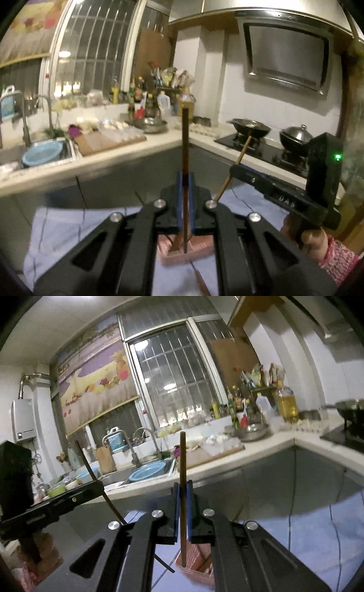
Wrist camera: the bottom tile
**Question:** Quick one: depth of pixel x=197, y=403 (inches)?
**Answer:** 52.3 inches.

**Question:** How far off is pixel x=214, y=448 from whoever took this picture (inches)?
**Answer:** Looks like 31.2 inches.

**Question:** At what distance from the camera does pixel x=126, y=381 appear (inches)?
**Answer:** Estimated at 44.5 inches.

